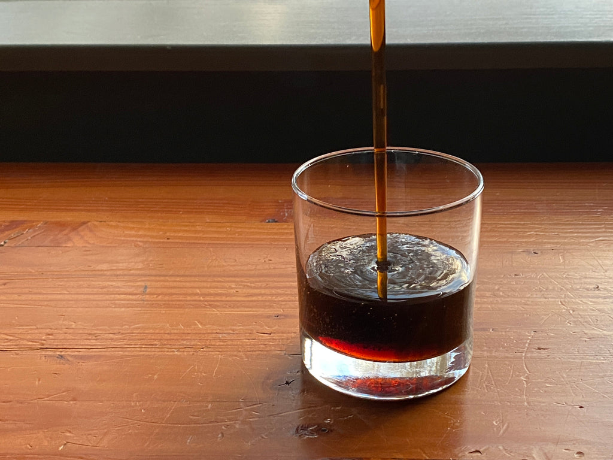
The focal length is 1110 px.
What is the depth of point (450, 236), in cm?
47.7
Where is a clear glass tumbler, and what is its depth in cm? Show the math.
Position in the image: (391, 292)
Edge pixels: (385, 398), (389, 147)
Size in pixels = sqrt((389 - 385)^2 + (398 - 147)^2) = 251 px
Real size: about 10.8 cm
Depth = focal length * real size / size in pixels = 1110 * 10.8 / 251 = 47.8 cm
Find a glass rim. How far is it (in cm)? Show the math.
Position in the image: (387, 212)
Edge pixels: (291, 183), (483, 185)
Size in pixels = sqrt((483 - 291)^2 + (185 - 183)^2) = 192 px
Real size: about 8.2 cm
Depth = focal length * real size / size in pixels = 1110 * 8.2 / 192 = 47.4 cm
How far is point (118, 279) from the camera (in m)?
0.59
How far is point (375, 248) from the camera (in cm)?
48.7
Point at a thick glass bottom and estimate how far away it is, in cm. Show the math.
Position in the image: (384, 372)
Edge pixels: (307, 368), (463, 375)
Size in pixels = sqrt((463 - 307)^2 + (375 - 368)^2) = 156 px
Real size: about 6.7 cm
Depth = focal length * real size / size in pixels = 1110 * 6.7 / 156 = 47.7 cm
